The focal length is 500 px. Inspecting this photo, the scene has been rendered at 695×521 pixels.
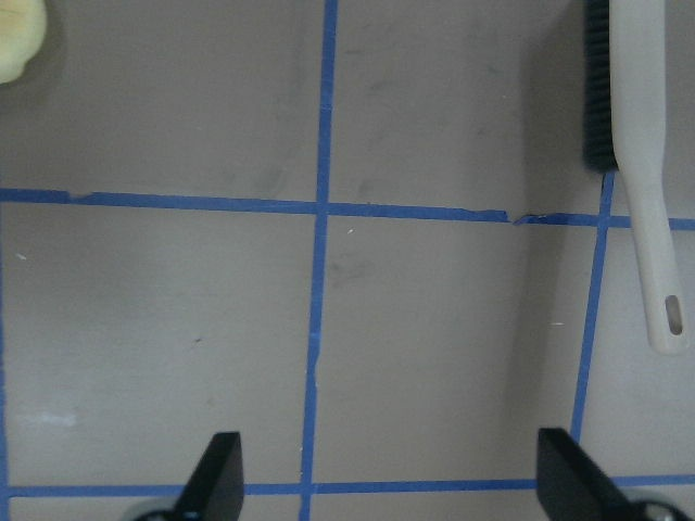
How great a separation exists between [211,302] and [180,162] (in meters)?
0.111

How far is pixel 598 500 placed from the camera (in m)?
0.110

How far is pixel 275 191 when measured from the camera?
1.287ft

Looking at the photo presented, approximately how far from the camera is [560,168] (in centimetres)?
41.6

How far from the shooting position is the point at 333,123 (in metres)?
0.390

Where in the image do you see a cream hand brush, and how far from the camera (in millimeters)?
[635,163], 365 millimeters

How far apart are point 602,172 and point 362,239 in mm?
210

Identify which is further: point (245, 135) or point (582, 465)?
point (245, 135)

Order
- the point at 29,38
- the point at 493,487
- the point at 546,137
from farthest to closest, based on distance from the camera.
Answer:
the point at 493,487, the point at 546,137, the point at 29,38

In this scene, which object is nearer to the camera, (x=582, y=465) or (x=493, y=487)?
(x=582, y=465)

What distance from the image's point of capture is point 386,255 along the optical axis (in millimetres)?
410

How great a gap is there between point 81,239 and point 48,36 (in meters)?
0.148

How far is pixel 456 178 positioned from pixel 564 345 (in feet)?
0.578

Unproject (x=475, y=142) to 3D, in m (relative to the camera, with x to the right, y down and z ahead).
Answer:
(0.097, -0.092, 0.405)

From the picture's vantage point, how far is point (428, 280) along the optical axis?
1.367 feet

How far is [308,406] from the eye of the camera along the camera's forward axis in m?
0.421

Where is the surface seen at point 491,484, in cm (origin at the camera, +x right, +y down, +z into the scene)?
(12.3, 20.5, 45.1)

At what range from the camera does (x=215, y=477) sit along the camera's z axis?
119mm
